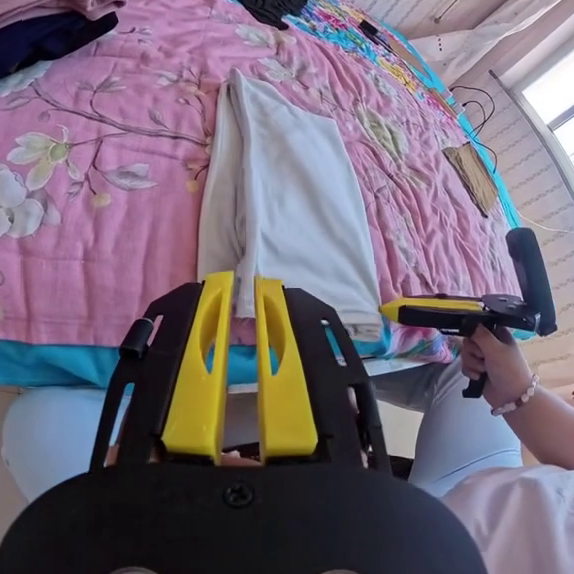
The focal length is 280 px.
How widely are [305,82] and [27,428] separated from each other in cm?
61.8

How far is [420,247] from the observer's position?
1.358 ft

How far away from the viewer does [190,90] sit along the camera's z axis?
280mm

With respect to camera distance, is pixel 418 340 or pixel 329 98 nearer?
pixel 418 340

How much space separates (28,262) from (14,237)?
0.082 feet

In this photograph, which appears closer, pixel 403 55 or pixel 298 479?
pixel 298 479

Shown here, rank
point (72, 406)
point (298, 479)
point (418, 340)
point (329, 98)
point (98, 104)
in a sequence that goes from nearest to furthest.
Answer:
point (298, 479) < point (72, 406) < point (98, 104) < point (418, 340) < point (329, 98)

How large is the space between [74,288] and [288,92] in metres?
0.417

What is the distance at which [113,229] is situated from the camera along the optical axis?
0.198 metres

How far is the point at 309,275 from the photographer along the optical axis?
287mm

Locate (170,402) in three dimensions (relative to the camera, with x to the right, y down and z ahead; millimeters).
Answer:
(-30, 31, 66)

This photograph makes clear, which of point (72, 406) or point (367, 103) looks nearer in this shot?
point (72, 406)

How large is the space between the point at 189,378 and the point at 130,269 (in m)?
0.165

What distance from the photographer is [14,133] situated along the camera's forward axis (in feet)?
0.505

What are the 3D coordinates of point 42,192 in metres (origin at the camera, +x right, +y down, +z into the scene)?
(-0.198, -0.077, 0.166)

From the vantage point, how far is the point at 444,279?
42.1 centimetres

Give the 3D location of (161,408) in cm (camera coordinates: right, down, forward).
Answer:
(-3.1, 3.2, 6.4)

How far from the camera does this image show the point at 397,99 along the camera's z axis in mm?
603

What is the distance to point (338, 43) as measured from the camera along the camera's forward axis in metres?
0.638

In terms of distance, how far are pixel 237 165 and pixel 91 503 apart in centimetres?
29.6

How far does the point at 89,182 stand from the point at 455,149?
91.6 centimetres

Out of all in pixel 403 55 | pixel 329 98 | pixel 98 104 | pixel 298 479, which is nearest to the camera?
pixel 298 479

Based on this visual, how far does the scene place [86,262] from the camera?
0.597 feet
